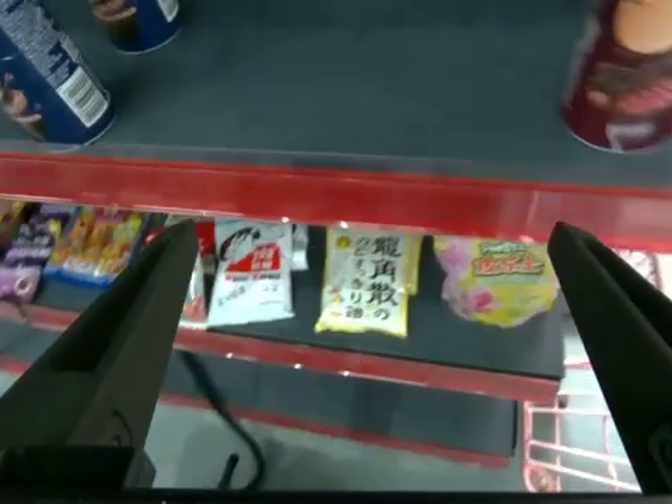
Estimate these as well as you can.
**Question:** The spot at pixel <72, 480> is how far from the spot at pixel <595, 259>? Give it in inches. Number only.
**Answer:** 4.2

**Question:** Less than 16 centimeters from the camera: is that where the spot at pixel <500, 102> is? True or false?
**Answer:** false

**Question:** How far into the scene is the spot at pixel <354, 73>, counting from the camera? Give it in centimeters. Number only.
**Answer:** 31.9

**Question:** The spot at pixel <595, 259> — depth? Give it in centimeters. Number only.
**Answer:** 10.4

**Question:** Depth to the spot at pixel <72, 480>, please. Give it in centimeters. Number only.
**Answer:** 6.2

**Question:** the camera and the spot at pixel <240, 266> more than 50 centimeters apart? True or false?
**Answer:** true

